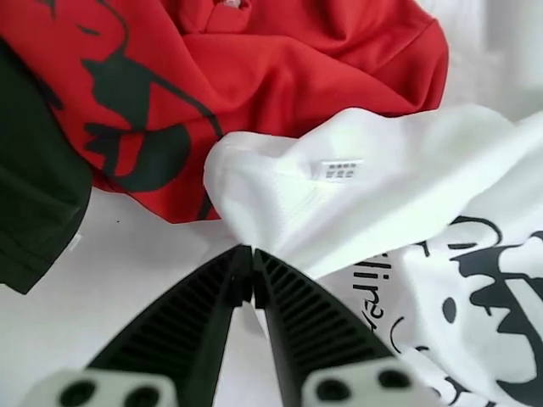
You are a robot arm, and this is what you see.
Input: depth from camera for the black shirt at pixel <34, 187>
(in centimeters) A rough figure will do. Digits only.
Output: 16
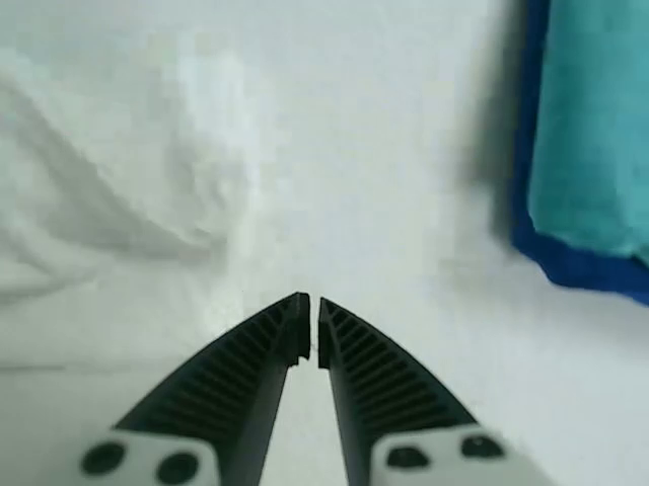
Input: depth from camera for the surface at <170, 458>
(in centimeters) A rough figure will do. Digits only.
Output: 7
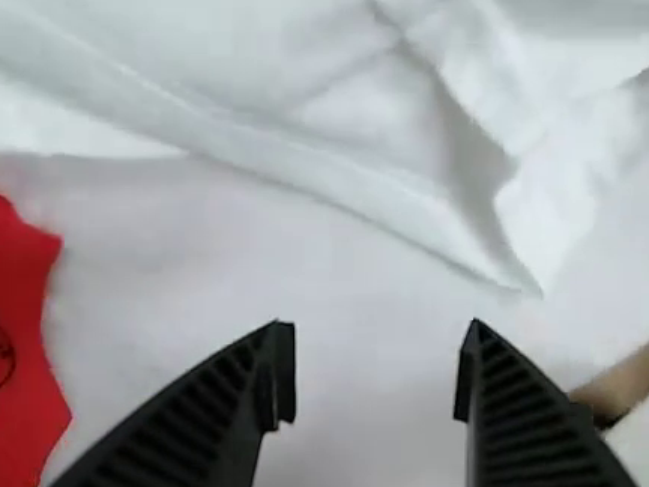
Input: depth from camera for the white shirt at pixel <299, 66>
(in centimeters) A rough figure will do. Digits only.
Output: 17
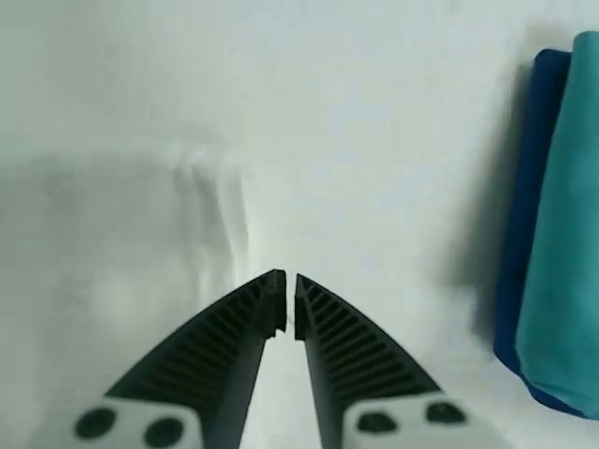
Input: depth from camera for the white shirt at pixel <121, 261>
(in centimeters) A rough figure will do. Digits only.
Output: 19
